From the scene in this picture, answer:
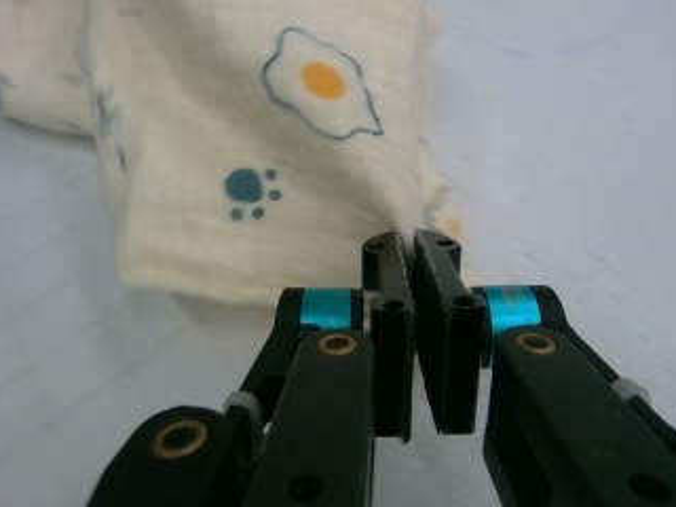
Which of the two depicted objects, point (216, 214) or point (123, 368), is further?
point (123, 368)

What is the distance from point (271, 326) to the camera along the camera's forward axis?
132 millimetres

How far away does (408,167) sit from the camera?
0.363ft

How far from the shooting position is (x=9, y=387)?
137mm

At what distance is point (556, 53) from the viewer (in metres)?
0.183

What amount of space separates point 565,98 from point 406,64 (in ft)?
0.270

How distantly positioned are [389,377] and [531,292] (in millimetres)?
29

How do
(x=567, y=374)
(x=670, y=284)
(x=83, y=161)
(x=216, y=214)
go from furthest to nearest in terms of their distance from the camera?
(x=83, y=161), (x=670, y=284), (x=216, y=214), (x=567, y=374)

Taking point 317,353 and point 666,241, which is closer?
point 317,353

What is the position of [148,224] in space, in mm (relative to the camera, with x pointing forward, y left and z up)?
(111, 45, 7)

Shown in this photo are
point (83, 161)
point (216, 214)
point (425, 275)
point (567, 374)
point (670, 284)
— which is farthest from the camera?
point (83, 161)

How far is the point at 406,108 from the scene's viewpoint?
0.118m

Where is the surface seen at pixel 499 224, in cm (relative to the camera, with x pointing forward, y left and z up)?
(14.7, -5.3, 0.9)

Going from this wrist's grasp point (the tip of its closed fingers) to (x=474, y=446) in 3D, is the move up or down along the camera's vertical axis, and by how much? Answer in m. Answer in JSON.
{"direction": "down", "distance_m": 0.043}

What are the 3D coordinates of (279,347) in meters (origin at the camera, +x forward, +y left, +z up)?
(0.076, 0.009, -0.016)

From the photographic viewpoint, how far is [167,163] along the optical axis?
0.383 feet

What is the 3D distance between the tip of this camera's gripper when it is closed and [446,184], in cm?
5.9

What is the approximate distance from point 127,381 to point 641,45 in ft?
0.742

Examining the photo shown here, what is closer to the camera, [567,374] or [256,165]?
[567,374]

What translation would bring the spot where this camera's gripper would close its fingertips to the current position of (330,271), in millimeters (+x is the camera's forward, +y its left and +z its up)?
(1, 16, 2)

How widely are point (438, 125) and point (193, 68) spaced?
89 millimetres

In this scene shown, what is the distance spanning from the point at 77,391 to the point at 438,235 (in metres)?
0.112

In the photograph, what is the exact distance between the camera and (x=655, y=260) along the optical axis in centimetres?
13.6

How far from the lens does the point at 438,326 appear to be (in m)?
0.075

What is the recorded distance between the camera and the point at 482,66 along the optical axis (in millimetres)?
183

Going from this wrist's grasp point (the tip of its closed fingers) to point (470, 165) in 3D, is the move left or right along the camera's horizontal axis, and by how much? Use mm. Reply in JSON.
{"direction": "right", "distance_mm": 33}

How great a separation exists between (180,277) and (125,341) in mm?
41
